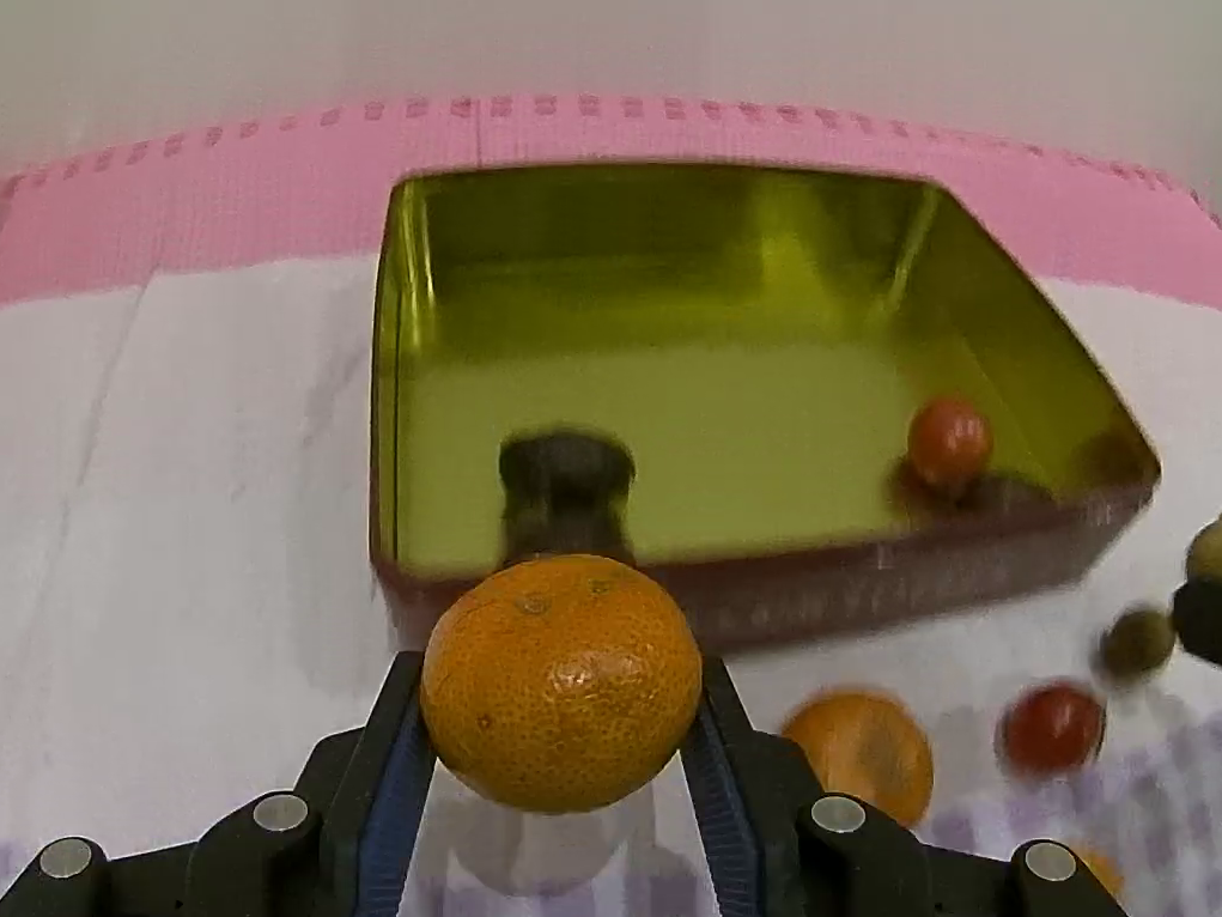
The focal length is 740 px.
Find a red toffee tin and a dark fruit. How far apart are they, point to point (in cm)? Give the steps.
Red toffee tin: pixel (852, 599), depth ≈ 17.7 cm
Dark fruit: pixel (565, 473), depth ≈ 19.1 cm
Difference across the image ≈ 8.1 cm
Depth difference = 19.1 - 17.7 = 1.4 cm
Total distance = √(difference across the image² + depth difference²) = √(8.1² + 1.4²) = 8.2 cm
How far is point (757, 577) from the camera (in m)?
0.16
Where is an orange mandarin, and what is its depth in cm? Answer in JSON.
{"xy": [559, 682], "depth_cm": 9.3}
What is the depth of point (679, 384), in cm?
25.4
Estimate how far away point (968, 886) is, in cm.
6.3
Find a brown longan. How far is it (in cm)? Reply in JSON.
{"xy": [1140, 641], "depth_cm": 17.4}
